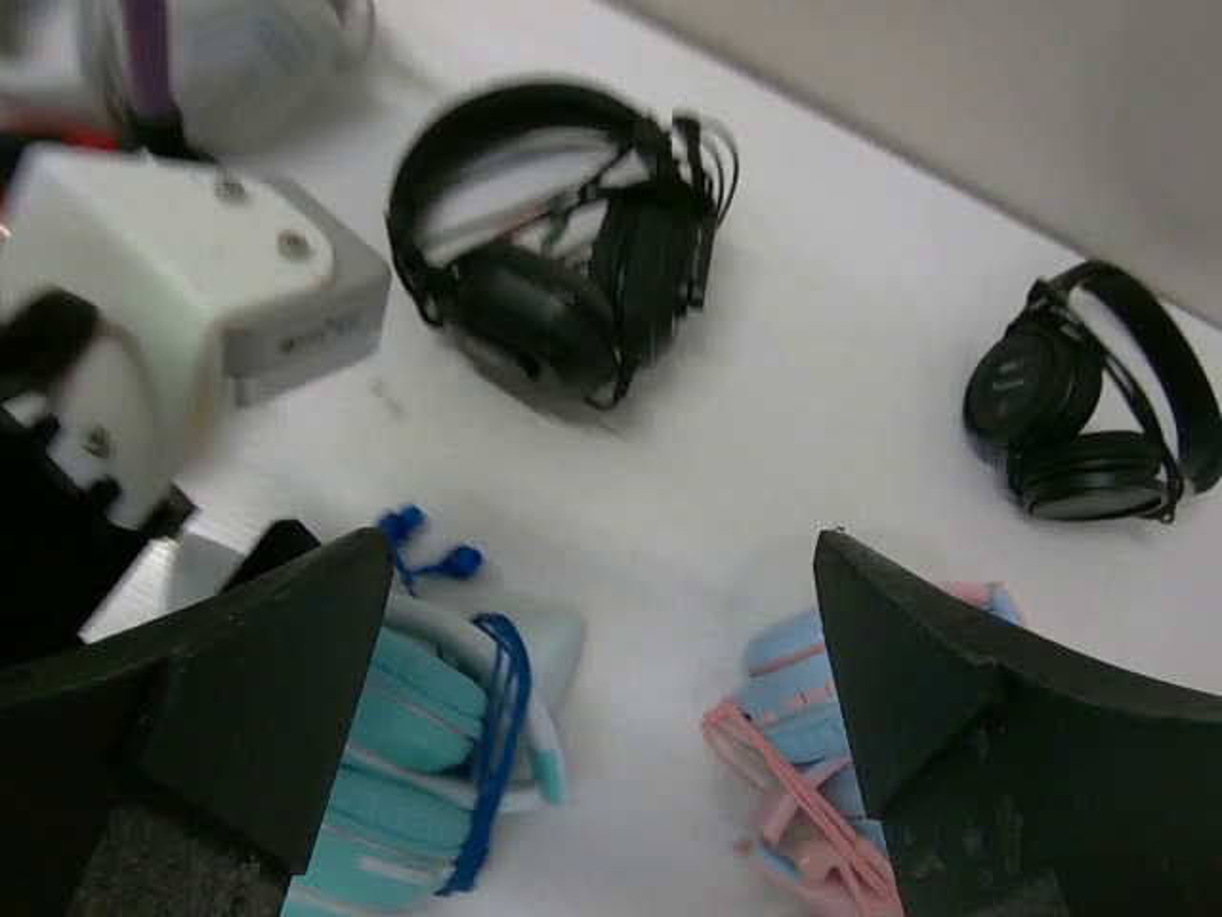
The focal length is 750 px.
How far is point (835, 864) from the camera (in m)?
0.295
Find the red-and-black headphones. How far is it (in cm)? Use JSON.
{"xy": [583, 325], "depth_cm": 33.5}
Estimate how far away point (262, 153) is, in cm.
40.9
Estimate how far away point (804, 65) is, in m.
0.469
